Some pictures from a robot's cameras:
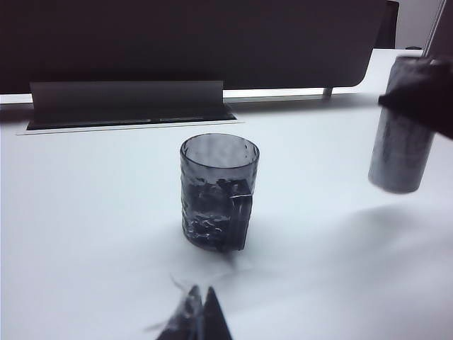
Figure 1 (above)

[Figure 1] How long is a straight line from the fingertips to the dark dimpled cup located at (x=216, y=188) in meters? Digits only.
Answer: 0.194
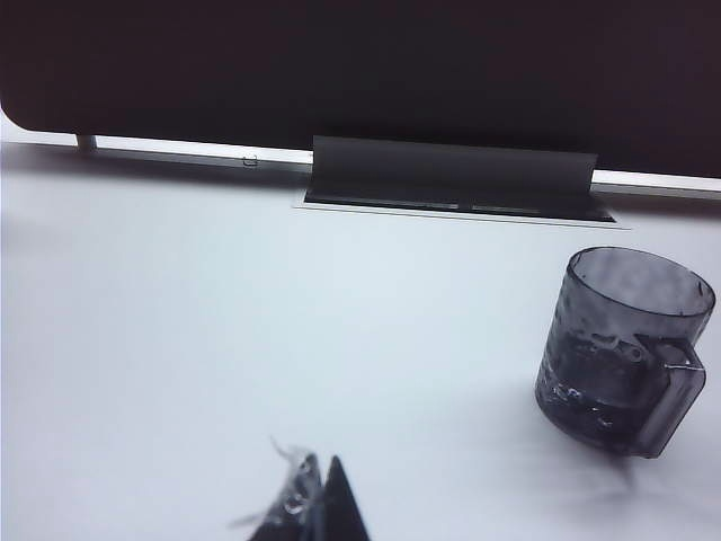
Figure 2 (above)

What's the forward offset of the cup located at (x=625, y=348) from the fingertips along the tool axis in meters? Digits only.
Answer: 0.154
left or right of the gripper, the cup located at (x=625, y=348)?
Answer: right
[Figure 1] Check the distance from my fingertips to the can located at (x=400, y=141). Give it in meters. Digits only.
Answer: 0.317
